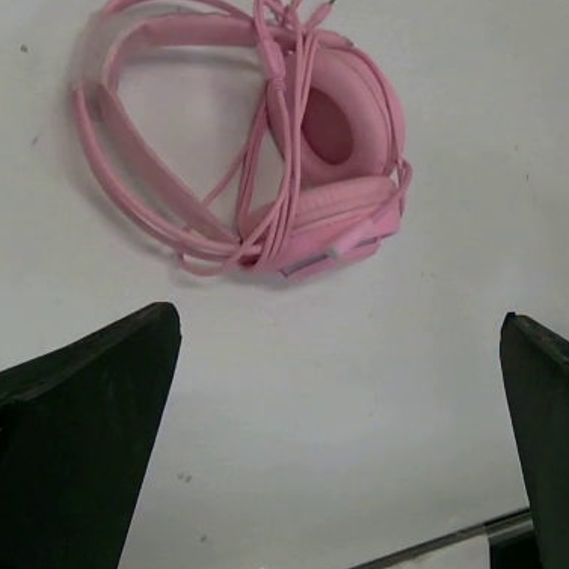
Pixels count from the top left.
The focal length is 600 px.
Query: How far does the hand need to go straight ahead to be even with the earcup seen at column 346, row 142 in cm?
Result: 22.8 centimetres
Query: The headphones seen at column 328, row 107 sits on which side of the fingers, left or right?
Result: Left
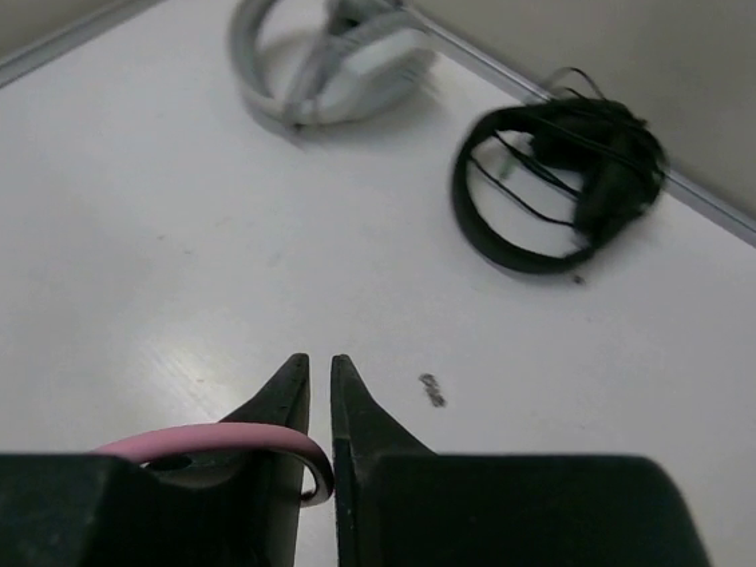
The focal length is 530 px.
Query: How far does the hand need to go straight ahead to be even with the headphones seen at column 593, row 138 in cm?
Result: 31.5 centimetres
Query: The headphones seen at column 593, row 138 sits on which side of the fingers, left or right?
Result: Right
